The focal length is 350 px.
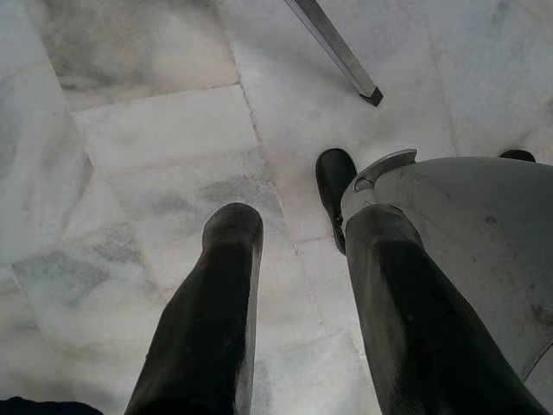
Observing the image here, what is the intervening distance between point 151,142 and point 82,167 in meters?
0.129

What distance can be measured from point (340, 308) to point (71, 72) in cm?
59.5

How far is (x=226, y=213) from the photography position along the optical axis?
0.310 ft

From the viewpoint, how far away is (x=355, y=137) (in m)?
0.554

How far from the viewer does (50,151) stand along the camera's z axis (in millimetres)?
575

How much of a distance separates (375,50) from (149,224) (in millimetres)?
464

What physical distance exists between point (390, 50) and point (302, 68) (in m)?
0.137

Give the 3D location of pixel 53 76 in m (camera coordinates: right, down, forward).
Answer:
(-0.366, -0.218, 0.552)

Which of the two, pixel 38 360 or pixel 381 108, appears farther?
pixel 38 360

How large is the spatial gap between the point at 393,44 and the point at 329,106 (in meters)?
0.134

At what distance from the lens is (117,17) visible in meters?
0.531

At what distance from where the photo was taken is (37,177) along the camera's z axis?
58.5 centimetres

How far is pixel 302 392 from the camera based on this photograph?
635mm

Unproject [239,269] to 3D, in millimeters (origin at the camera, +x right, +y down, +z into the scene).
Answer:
(-8, 12, 70)

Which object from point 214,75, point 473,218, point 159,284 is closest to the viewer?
point 473,218

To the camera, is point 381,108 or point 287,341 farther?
point 287,341

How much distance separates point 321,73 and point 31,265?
602 mm

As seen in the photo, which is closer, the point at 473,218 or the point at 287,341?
the point at 473,218

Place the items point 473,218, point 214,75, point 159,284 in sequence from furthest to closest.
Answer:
1. point 159,284
2. point 214,75
3. point 473,218

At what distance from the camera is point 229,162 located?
569 mm

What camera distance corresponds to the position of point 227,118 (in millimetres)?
555

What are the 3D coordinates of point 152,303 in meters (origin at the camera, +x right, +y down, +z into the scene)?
(-0.227, 0.166, 0.619)

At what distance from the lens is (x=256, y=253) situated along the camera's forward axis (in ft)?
0.287
